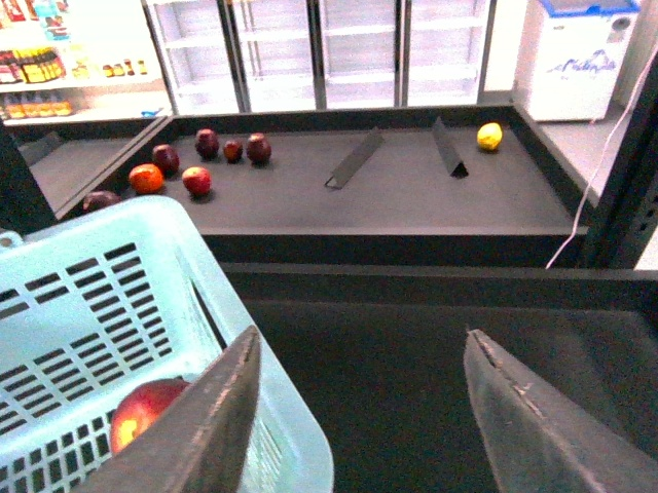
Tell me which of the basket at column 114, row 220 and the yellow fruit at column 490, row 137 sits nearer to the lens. basket
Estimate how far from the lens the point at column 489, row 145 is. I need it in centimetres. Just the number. 115.4
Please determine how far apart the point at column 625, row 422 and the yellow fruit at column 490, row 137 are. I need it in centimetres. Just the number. 83.5
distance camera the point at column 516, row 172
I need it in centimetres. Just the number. 104.4
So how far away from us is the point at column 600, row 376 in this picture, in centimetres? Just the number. 56.2
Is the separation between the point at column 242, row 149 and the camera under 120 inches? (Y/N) Y.
